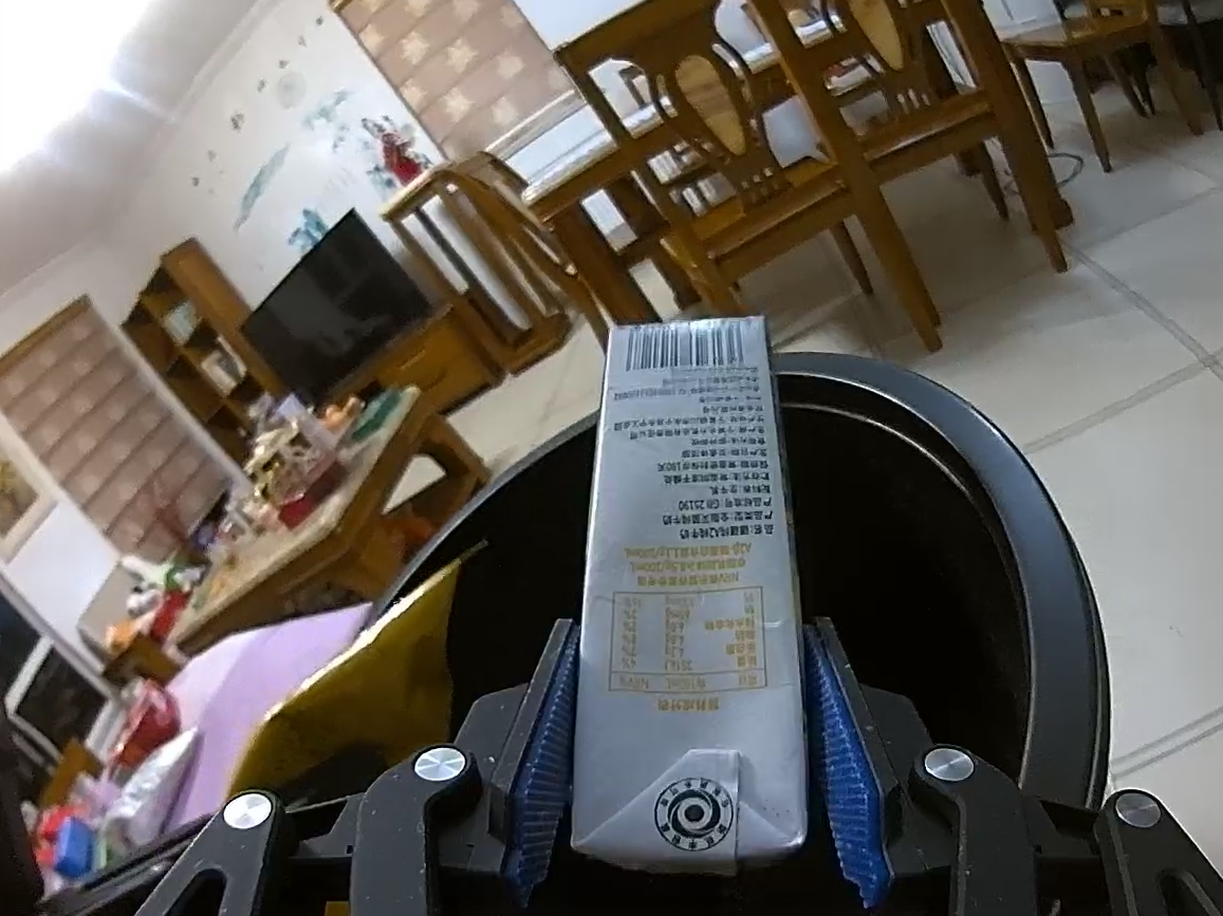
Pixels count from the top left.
* **the carton at pixel <690, 582> width across (centimetres):** 3.8
* **distance camera to the carton at pixel <690, 582> (centimetres):** 11.8
